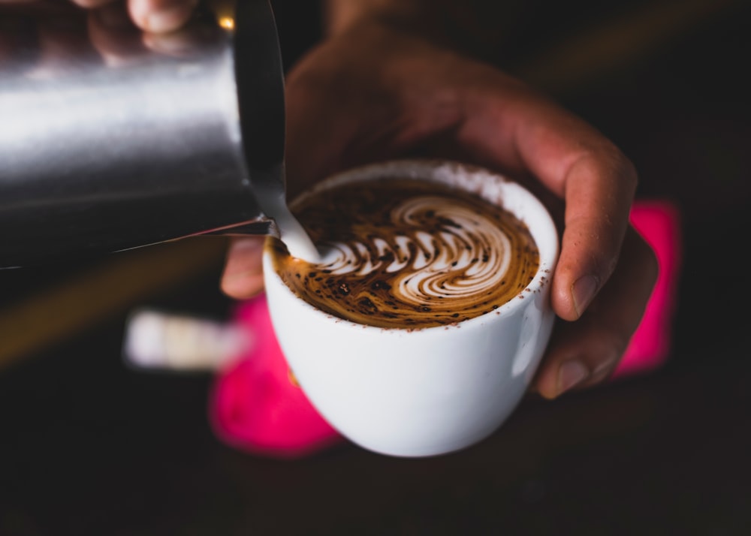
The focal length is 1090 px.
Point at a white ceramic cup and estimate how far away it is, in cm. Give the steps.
Position in the image: (428, 359)
Edges: (329, 422), (556, 233)
Apparent size = √((556 − 329)² + (422 − 233)²) = 295 px
Actual size ≈ 9.0 cm
Depth = focal length × actual size ÷ apparent size = 1090 × 9.0 ÷ 295 = 33.3 cm
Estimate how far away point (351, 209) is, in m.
0.383
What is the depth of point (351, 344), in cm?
31.7
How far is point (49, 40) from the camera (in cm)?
28.1
